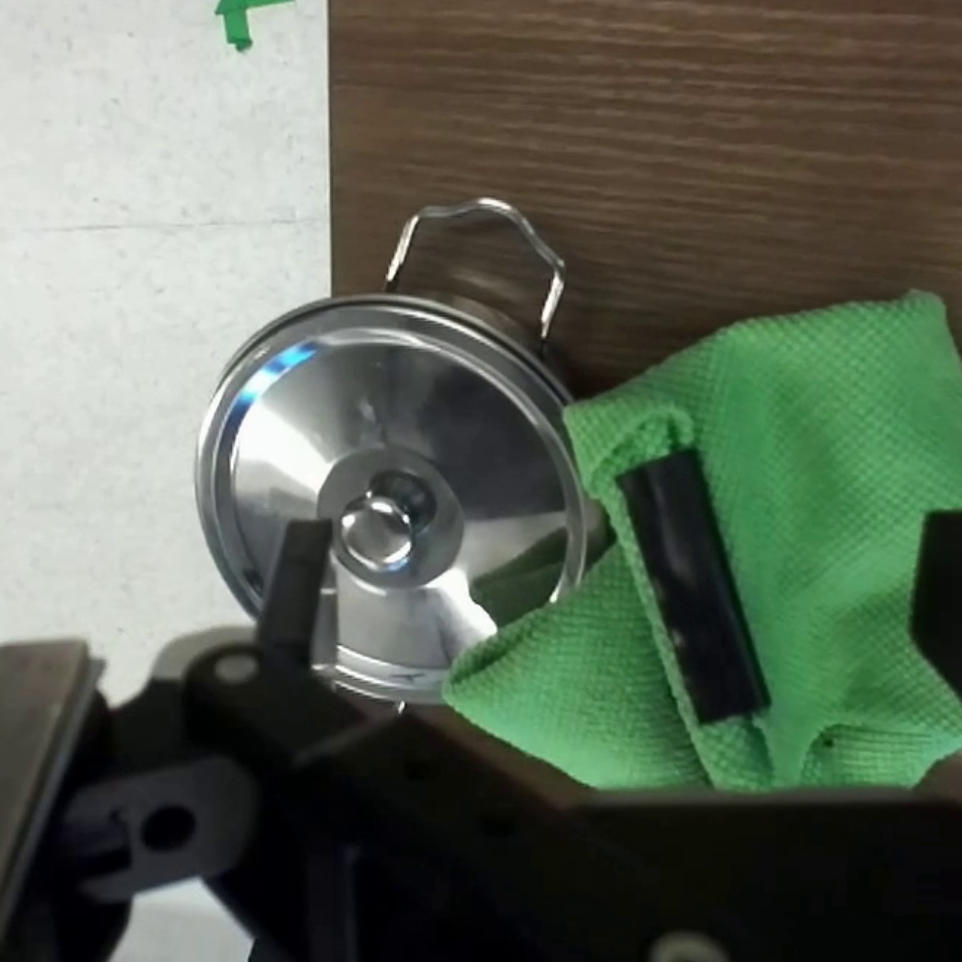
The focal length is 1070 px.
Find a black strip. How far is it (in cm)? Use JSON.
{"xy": [694, 589], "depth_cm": 21.3}
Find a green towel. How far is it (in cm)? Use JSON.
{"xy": [851, 453], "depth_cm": 20.9}
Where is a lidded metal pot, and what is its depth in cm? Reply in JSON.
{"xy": [408, 475], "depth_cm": 26.3}
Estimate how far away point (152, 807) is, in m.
0.109
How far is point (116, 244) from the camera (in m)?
1.117
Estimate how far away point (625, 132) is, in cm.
24.7
